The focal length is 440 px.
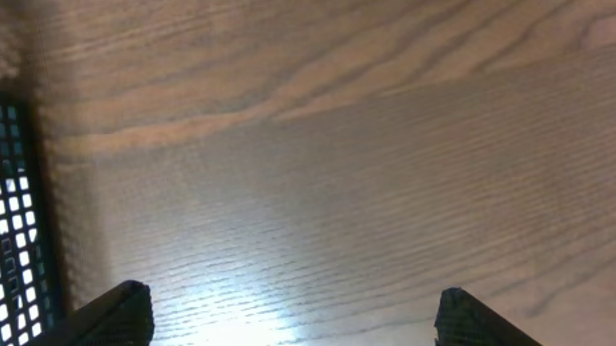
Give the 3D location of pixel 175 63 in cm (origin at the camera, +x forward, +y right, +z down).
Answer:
(30.7, -9.5, -7.9)

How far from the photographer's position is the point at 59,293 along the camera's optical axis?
0.317m

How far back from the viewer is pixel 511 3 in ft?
0.991

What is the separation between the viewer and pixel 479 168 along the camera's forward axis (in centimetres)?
31.2

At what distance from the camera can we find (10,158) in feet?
0.908

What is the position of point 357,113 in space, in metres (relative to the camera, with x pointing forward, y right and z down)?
(0.309, 0.035, -0.042)

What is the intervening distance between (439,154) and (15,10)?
0.324 metres

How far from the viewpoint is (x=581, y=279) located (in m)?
0.319

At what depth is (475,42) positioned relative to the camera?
304mm

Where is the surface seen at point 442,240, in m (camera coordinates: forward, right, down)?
(0.317, 0.096, 0.048)

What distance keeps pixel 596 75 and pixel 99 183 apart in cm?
36.2

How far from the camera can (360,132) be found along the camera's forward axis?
0.310 m

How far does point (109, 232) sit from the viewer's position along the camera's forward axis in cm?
31.8

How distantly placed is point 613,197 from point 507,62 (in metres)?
0.122

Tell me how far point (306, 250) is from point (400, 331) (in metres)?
0.091

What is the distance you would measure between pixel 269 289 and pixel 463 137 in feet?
0.581

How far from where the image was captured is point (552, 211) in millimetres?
315

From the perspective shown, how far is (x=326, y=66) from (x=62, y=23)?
0.638ft
